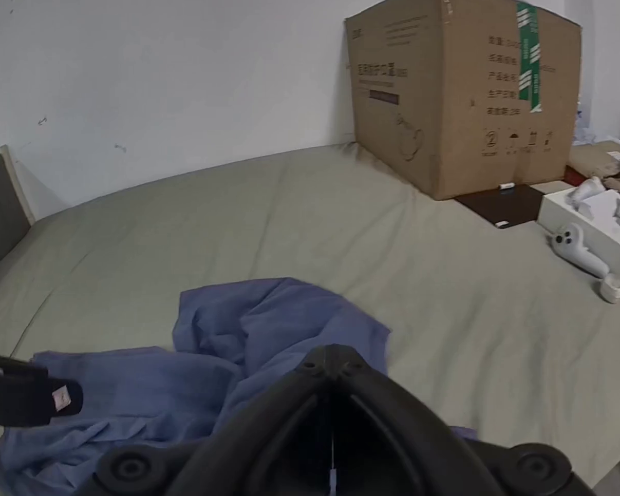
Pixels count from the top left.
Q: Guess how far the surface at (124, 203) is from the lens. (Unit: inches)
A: 33.8 inches
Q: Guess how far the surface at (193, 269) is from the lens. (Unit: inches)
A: 19.9 inches
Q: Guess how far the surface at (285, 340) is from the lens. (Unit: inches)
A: 12.7 inches
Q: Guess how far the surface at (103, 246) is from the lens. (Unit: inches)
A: 24.7 inches
